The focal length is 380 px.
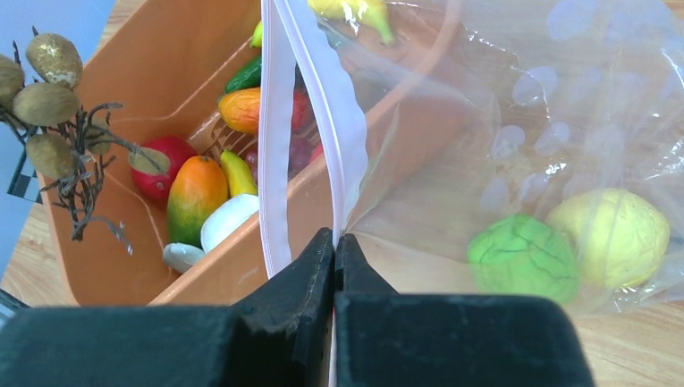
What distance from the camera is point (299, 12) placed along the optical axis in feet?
0.427

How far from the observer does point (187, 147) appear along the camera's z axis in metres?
0.448

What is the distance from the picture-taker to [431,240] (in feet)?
1.109

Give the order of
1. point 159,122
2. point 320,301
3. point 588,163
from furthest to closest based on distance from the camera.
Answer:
point 159,122, point 588,163, point 320,301

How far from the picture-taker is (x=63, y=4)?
687 mm

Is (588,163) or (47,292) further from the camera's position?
(47,292)

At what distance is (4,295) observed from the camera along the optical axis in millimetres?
638

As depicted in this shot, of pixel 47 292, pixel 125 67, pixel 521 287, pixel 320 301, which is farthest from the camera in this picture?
pixel 47 292

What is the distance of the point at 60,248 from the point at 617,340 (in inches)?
17.91

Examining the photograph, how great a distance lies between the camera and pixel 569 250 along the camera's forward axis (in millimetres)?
286

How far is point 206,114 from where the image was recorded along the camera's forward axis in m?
0.490

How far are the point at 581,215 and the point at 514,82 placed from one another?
0.138 m

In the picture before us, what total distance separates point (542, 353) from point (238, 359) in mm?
29

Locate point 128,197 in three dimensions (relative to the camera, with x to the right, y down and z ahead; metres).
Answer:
(-0.232, 0.004, 0.421)

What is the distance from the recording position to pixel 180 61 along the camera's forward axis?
1.402ft

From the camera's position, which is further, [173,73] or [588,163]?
[173,73]

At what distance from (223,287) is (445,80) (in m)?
0.263

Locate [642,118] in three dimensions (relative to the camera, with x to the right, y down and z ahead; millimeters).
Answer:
(250, -63, 309)

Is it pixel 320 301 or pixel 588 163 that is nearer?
pixel 320 301

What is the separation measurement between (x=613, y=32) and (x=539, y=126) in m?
0.100

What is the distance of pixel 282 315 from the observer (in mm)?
73

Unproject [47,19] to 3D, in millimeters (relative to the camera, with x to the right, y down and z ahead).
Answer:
(-511, -303, 672)

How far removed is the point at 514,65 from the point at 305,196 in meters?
0.245
